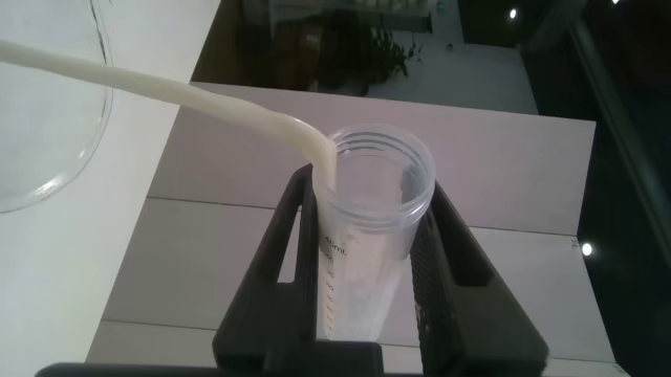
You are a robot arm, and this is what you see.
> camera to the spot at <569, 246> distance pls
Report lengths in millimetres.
1192 millimetres.
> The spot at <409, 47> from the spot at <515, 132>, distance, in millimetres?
3359 millimetres.
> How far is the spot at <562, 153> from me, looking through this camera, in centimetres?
117.7 centimetres.
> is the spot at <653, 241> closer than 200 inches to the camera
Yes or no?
Yes.
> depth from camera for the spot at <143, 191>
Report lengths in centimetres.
31.8 centimetres.
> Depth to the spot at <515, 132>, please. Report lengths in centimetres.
116.9 centimetres.
